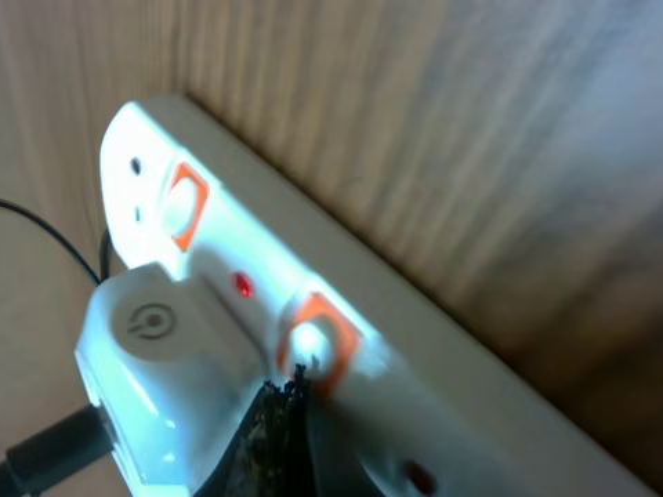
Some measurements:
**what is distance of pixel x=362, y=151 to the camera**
It's 10.3 cm away.

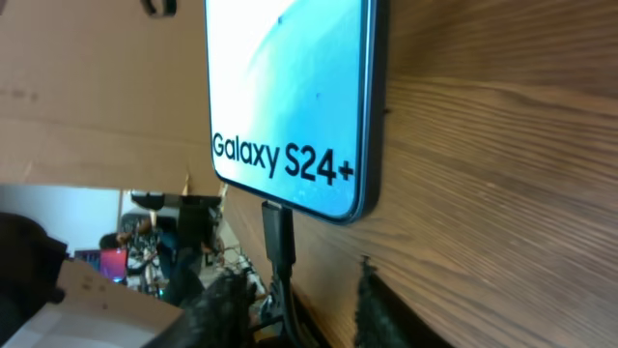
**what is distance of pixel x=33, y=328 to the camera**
It's 23.5 cm away.

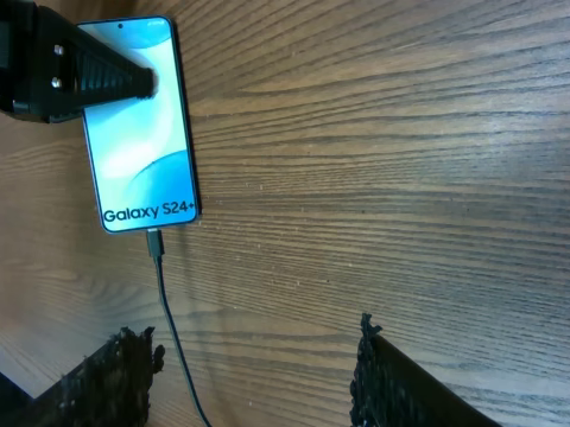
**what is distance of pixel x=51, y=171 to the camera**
It's 45.6 cm away.

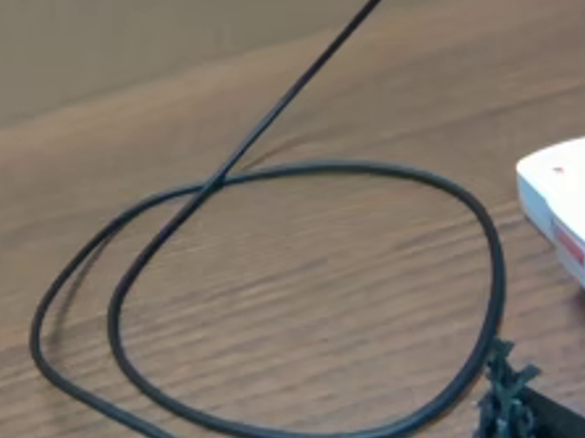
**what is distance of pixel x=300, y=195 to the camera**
It's 46.3 cm away.

